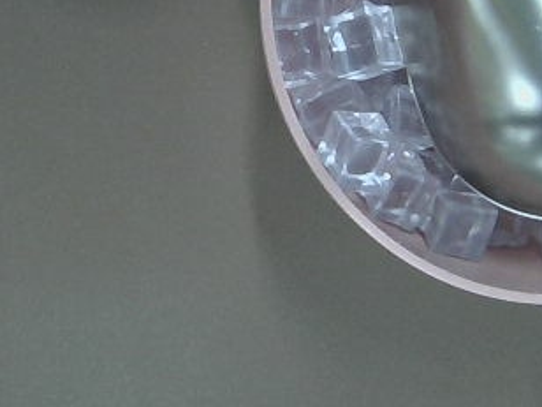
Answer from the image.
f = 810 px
Query: What's the as-the-crow-flies distance from the spot at pixel [23, 106] to the spot at pixel [307, 238]? Measure in m. Return JSON.
Result: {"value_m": 0.13}
Query: Give me the range from the camera to the spot at pixel [23, 106]. Measure in m. Return JSON.
Result: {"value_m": 0.33}
Query: Give the depth of the spot at pixel [484, 344] relative to the camera. Measure in m. Return JSON.
Result: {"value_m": 0.38}
Query: Give me the range from the camera to the spot at pixel [307, 238]. Measure in m. Return JSON.
Result: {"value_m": 0.36}
Query: Tell me the distance between the spot at pixel [484, 344] and the spot at pixel [252, 46]. Measure in m. Return JSON.
Result: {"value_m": 0.17}
Query: How far off is the spot at pixel [252, 46] from whoever took this picture? Measure in m. Return JSON.
Result: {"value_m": 0.35}
